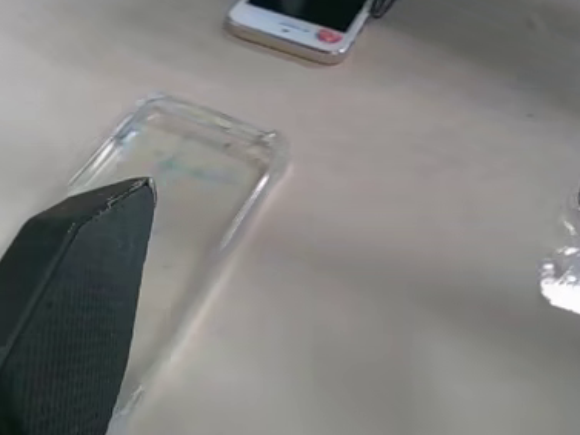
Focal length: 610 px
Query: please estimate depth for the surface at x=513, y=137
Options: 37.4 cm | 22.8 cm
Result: 22.8 cm
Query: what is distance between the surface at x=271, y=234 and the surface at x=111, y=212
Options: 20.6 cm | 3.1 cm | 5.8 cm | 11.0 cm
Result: 11.0 cm
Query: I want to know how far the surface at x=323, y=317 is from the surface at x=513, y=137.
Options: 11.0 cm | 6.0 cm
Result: 11.0 cm
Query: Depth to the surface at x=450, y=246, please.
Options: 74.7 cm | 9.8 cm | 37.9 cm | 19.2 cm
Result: 19.2 cm
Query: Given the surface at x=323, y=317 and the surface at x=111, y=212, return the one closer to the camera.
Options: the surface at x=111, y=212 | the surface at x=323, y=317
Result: the surface at x=111, y=212
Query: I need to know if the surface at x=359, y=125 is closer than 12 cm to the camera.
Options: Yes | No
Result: No
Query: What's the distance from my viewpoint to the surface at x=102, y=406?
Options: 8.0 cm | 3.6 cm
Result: 8.0 cm
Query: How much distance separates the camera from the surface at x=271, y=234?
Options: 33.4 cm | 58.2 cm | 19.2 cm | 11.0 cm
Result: 19.2 cm
